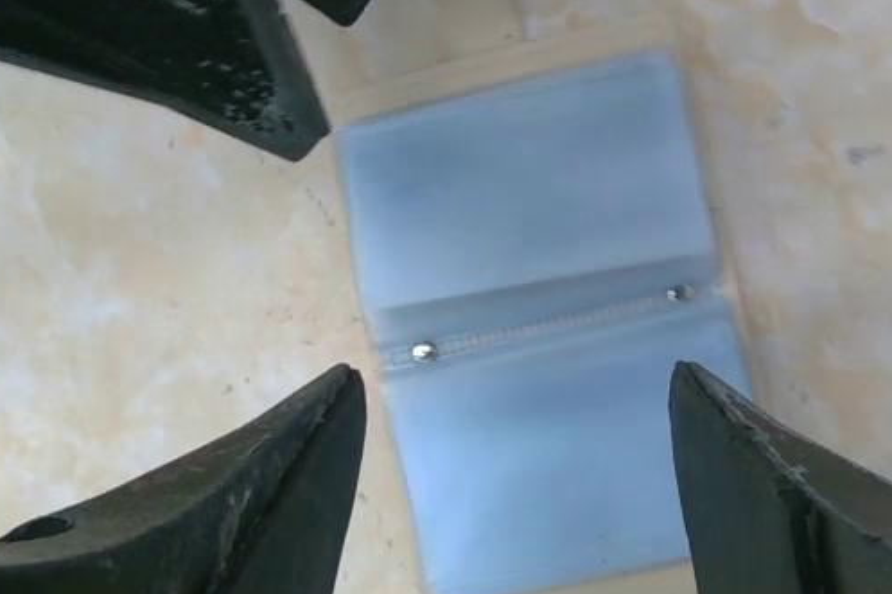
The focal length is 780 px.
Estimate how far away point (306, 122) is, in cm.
15.1
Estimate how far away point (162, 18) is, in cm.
13.0
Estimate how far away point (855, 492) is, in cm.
8.7
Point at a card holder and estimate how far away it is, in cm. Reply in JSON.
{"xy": [533, 241], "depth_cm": 21.9}
